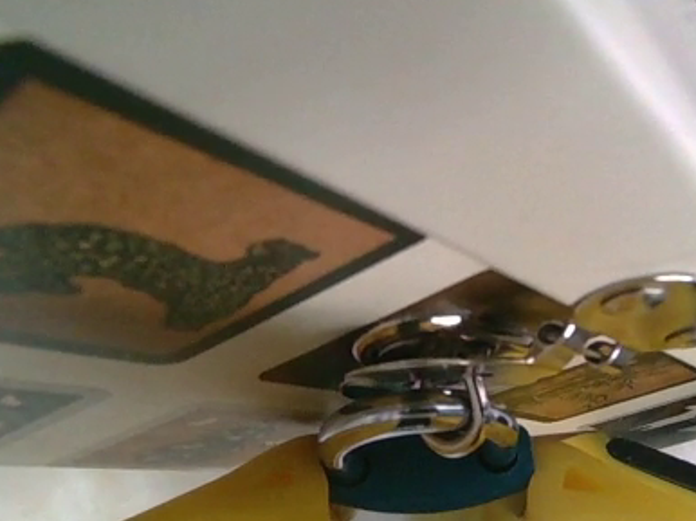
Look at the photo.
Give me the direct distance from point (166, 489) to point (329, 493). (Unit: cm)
9.0 cm.
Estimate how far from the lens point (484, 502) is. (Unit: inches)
3.2 in.
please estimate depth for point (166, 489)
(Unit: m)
0.162 m.
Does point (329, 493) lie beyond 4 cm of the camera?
Yes.
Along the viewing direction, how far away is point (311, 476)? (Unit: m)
0.083 m.
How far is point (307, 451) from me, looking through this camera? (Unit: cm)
9.0 cm.
